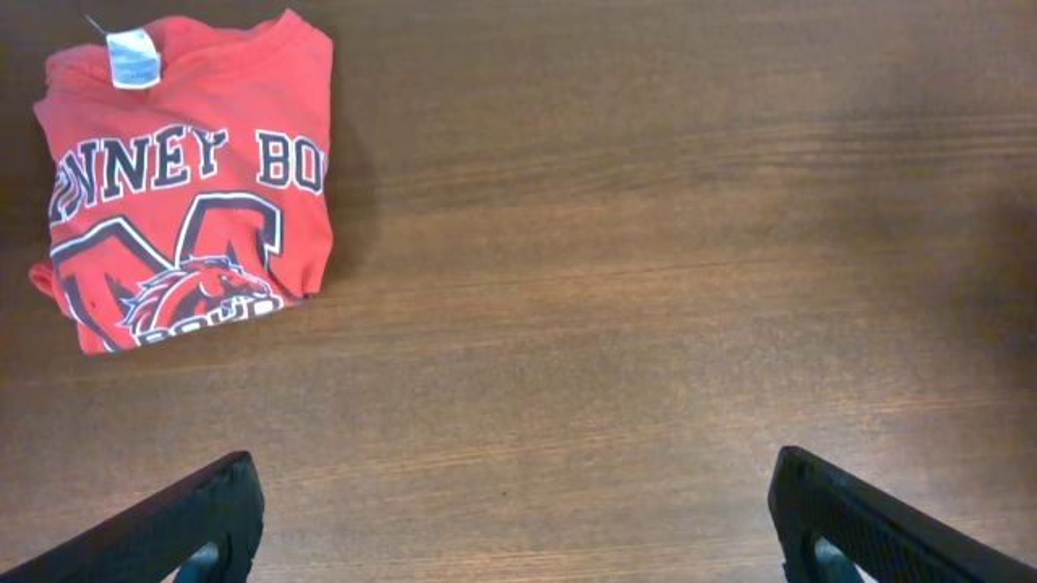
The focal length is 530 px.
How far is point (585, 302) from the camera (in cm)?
34.1
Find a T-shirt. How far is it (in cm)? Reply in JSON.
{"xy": [188, 211], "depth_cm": 29.6}
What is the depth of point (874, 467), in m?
0.308
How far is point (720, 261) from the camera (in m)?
0.351
